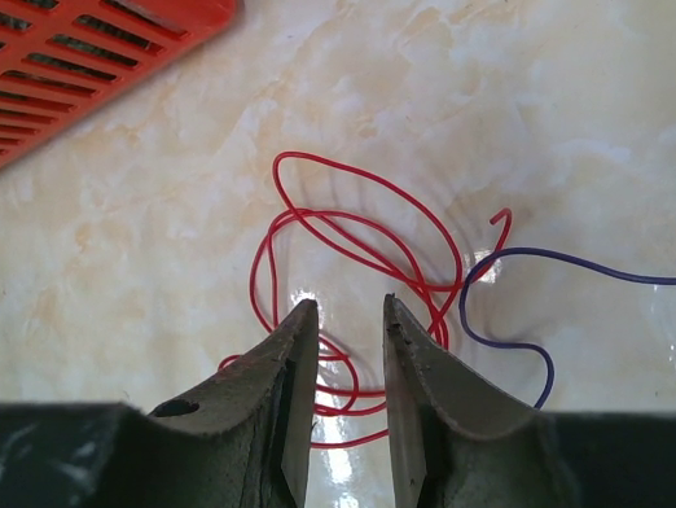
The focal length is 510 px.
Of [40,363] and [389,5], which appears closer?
[389,5]

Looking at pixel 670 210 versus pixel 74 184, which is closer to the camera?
pixel 670 210

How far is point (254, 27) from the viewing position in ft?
0.713

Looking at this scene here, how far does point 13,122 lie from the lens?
23.4 cm

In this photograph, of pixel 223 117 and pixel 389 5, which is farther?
pixel 223 117

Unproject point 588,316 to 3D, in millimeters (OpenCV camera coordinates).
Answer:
(80, 20, 158)

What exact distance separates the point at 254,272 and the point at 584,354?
131mm

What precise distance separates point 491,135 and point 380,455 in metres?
0.124

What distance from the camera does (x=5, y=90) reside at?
20.5 centimetres

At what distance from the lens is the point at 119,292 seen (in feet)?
0.840

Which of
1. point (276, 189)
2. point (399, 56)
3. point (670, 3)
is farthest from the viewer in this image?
point (276, 189)

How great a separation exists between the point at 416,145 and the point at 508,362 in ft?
0.272

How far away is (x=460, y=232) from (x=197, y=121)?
0.132m

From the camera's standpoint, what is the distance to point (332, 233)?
0.659 ft

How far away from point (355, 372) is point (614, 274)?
0.323 feet

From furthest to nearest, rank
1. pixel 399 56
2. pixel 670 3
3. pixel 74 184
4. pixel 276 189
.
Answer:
pixel 74 184
pixel 276 189
pixel 399 56
pixel 670 3

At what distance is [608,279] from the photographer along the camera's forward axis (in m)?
0.155

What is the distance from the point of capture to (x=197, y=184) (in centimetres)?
23.3

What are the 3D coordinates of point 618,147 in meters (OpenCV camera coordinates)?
(0.088, -0.034, 0.154)

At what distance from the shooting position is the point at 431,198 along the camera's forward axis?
18.2 centimetres

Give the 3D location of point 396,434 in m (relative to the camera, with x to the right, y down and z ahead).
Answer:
(0.013, 0.039, 0.109)

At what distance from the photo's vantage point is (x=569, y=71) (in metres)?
0.160

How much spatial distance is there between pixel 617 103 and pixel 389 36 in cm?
8.5
